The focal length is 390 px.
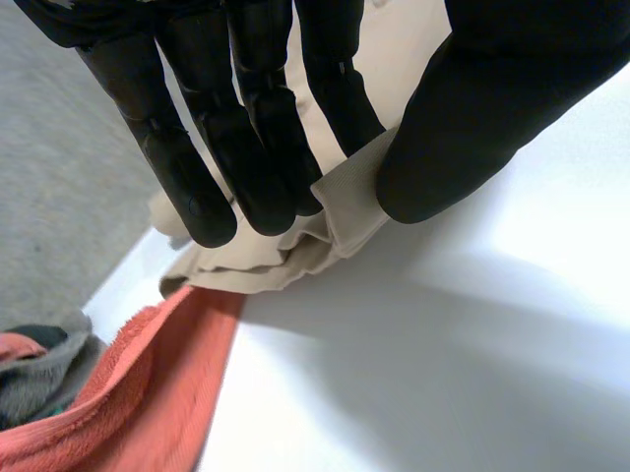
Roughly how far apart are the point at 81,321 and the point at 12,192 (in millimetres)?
210

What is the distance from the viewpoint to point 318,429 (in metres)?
0.174

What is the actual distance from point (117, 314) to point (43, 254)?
0.210 m

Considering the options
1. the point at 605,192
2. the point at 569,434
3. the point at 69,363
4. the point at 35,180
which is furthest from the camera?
the point at 35,180

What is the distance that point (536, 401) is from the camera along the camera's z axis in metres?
0.144

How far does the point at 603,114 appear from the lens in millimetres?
223

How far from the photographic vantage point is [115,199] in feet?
1.982

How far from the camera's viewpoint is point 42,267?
555mm

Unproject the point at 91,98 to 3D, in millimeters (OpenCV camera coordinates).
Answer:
(-337, -211, 574)

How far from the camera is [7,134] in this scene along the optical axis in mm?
521

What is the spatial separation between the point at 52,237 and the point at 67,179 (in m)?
0.088

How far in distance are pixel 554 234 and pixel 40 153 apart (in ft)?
2.071

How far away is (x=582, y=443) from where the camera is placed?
0.427 ft

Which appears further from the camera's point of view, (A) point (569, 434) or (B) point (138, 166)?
(B) point (138, 166)

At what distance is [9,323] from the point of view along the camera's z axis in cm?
53.7

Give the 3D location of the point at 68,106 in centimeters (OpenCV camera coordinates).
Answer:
(-36.1, -19.4, 55.9)

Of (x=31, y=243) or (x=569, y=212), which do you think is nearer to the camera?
(x=569, y=212)

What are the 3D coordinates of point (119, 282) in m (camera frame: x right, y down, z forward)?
(-0.274, 0.061, 0.535)

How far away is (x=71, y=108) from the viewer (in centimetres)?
56.1

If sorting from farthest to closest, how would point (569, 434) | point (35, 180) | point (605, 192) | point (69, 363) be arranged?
1. point (35, 180)
2. point (69, 363)
3. point (605, 192)
4. point (569, 434)

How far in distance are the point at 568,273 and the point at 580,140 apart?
9.4 centimetres

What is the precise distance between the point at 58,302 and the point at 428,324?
1.914ft

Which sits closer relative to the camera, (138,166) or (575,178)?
(575,178)
